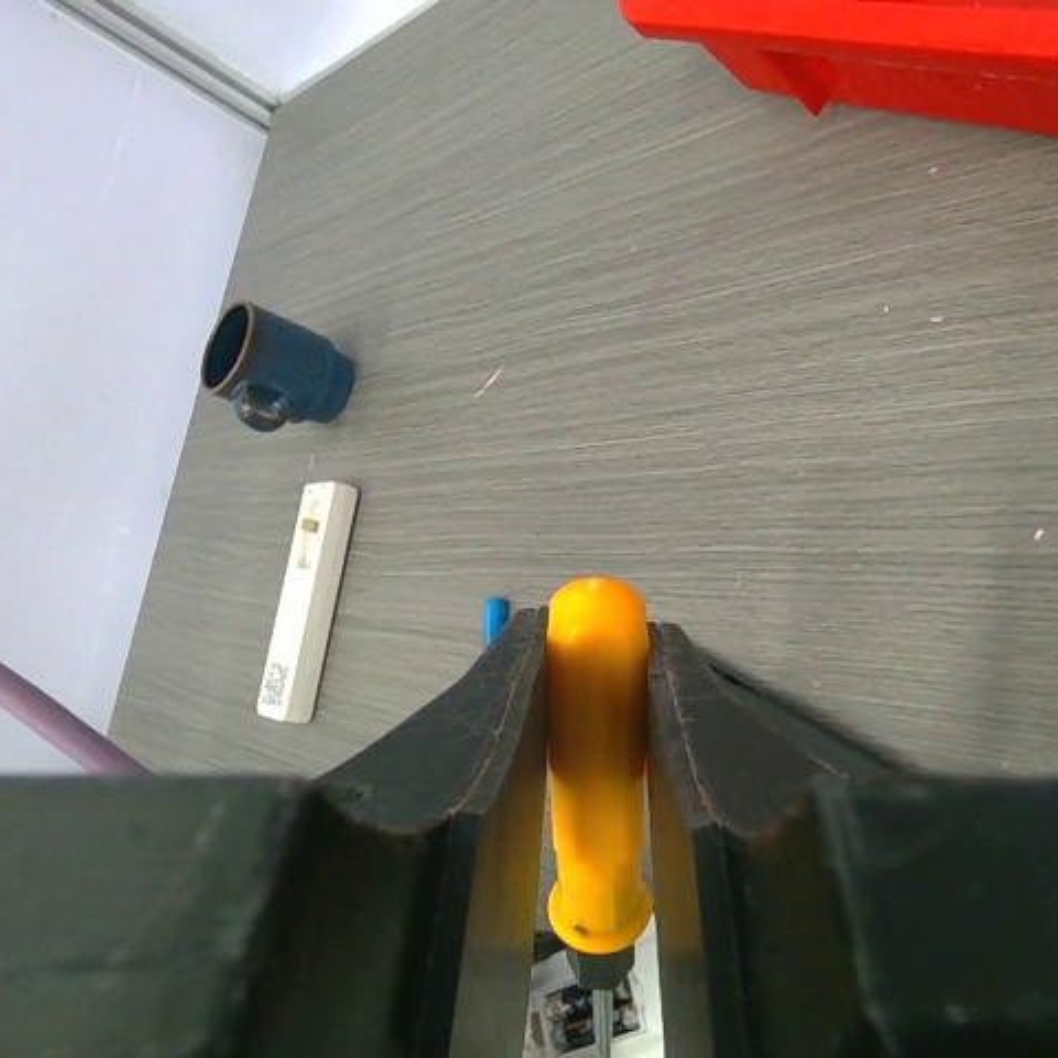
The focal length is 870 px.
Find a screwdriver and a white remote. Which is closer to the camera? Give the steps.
Screwdriver: at (598, 633), depth: about 12.3 cm
White remote: at (329, 501), depth: about 53.4 cm
Comparison: 12.3 < 53.4
Answer: screwdriver
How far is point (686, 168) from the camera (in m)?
0.42
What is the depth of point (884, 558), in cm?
30.7
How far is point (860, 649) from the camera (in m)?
0.30
